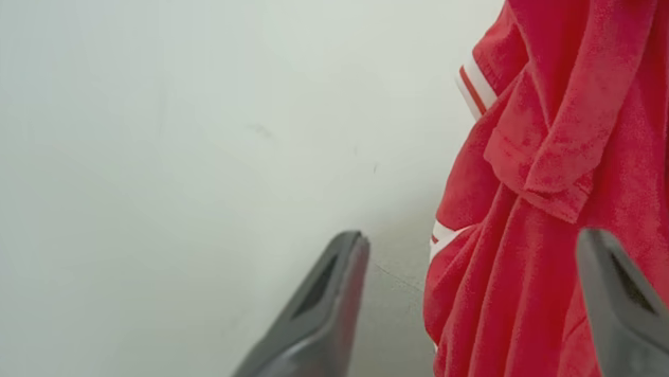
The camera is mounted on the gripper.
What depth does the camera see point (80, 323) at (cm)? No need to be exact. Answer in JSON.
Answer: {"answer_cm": 56}
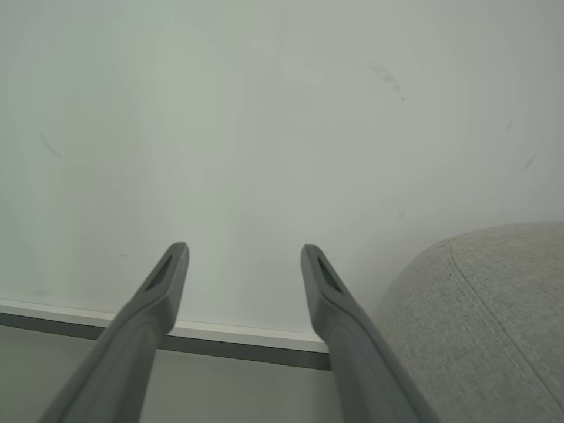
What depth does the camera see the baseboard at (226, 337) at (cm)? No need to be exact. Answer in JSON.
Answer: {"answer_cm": 44}
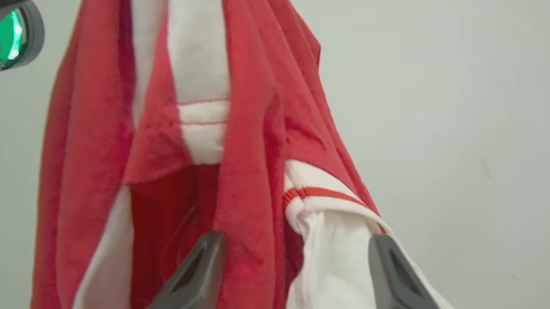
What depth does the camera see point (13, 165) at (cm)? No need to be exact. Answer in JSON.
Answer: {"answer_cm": 56}
